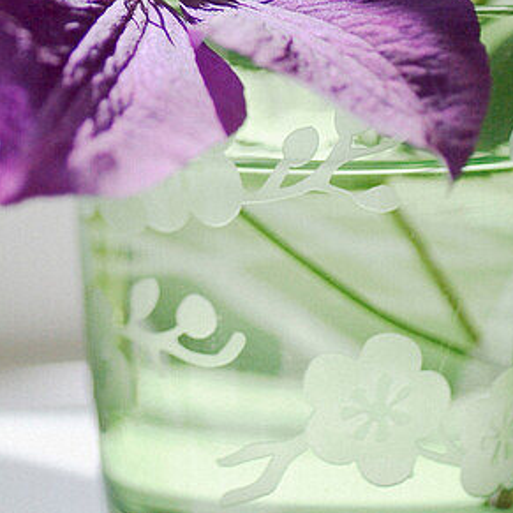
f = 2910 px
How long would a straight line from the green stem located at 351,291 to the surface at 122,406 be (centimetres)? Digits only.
3.8
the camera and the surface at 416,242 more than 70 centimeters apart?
No
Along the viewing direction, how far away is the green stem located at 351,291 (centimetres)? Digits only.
40.6
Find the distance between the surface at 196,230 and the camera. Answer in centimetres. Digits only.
40.7
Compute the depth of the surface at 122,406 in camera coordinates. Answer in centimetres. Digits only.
41.7
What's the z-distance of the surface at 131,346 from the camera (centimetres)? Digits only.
41.3
